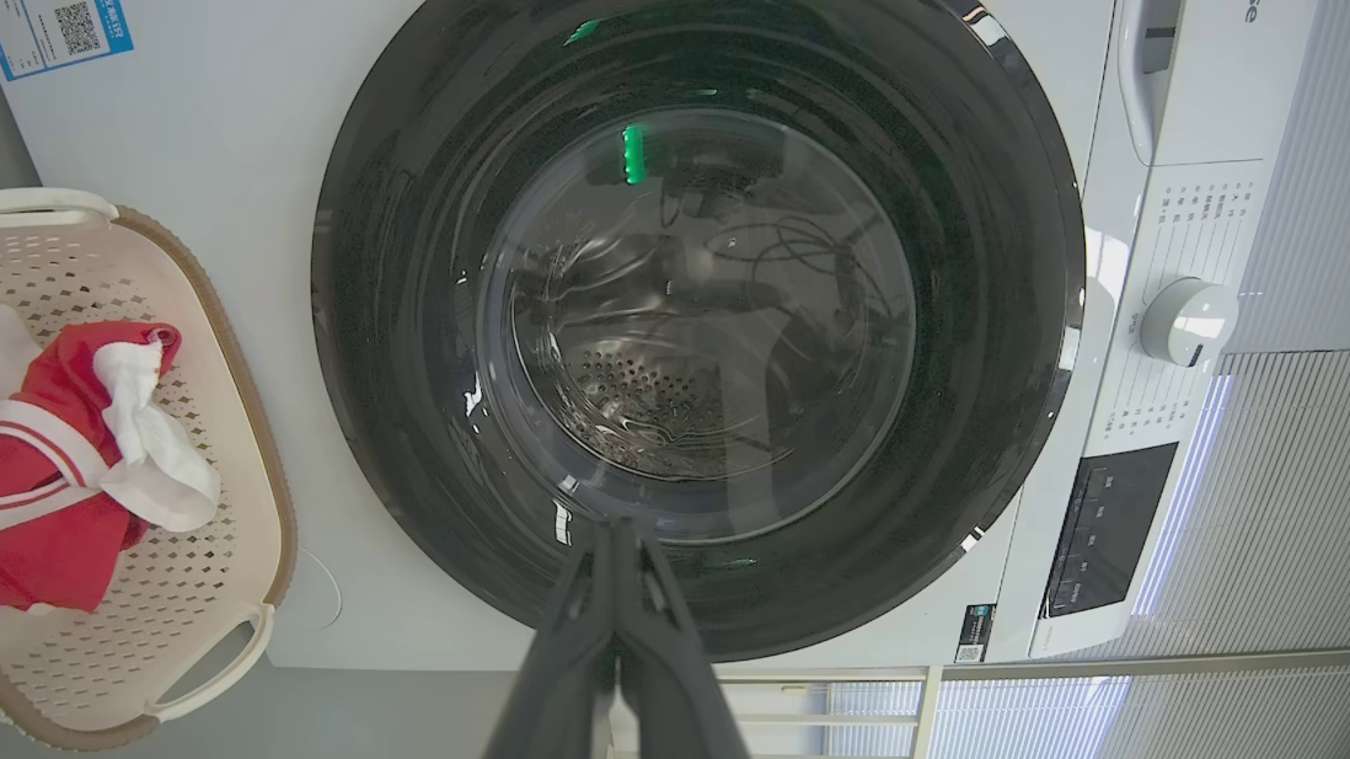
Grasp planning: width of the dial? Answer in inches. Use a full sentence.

The estimated width of the dial is 2.0 in.

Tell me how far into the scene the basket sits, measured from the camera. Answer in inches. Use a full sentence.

The basket appears at a camera distance of 15.7 in.

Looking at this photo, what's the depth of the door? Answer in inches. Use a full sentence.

The range from the camera to the door is 14.4 in.

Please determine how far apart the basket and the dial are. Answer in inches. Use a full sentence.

Taking depth into account, the basket and the dial are 24.5 in apart.

